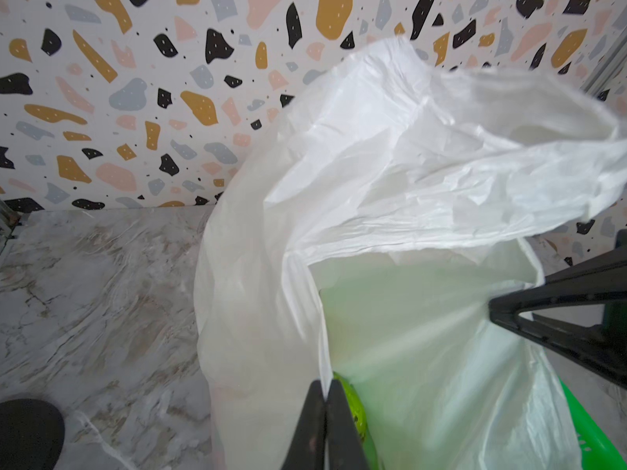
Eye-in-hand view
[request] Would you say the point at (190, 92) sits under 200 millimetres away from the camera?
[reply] No
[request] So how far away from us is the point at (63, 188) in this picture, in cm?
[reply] It's 51.1 centimetres away.
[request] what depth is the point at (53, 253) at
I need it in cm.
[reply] It's 46.8 centimetres away.
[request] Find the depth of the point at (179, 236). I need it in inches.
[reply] About 20.4 inches.
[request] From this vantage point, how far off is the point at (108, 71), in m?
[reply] It's 0.406 metres away.
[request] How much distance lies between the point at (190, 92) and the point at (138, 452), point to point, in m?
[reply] About 0.474 metres apart.
